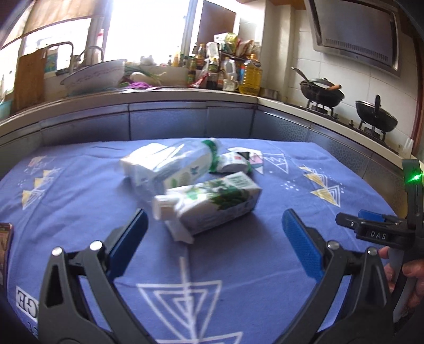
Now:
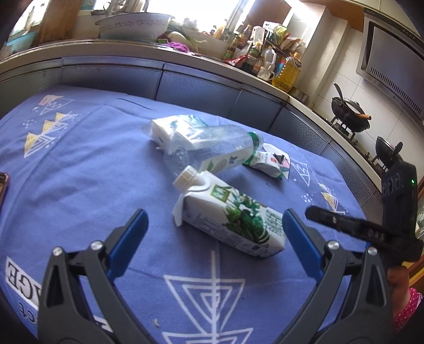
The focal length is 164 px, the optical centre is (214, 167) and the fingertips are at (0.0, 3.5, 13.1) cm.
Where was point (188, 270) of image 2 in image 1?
[158, 276]
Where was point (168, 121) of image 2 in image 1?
[132, 156]
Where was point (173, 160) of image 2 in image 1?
[143, 190]
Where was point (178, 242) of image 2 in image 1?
[148, 253]
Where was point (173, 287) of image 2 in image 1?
[146, 294]
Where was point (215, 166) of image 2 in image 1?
[179, 181]
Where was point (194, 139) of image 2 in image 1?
[153, 165]
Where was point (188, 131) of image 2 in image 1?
[147, 159]
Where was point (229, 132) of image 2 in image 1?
[184, 147]
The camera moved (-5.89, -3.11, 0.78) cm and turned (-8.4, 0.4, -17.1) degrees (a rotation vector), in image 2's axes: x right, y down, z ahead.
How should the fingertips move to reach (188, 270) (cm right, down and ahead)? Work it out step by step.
Match in image 1: (158, 276)
Lens distortion: too large to triangulate
Estimated depth: about 13.6 cm
Right of the camera: about -2.5 cm
Down from the camera: about 10.0 cm
From the fingertips = (right, down, depth) - fingertips = (-2.5, 10.0, 13.6) - (0.0, 3.5, 13.1) = (-2.5, 6.5, 0.5) cm
If I closed now, would that point be between the fingertips? no
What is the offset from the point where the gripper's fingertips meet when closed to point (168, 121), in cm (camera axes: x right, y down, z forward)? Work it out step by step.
Match in image 1: (132, 156)
Lens distortion: too large to triangulate
Estimated depth: about 23.8 cm
Right of the camera: about -7.0 cm
Down from the camera: about -7.1 cm
From the fingertips = (right, down, depth) - fingertips = (-7.0, -7.1, 23.8) - (0.0, 3.5, 13.1) = (-7.0, -10.6, 10.7) cm
If I closed now, would that point be between the fingertips? no
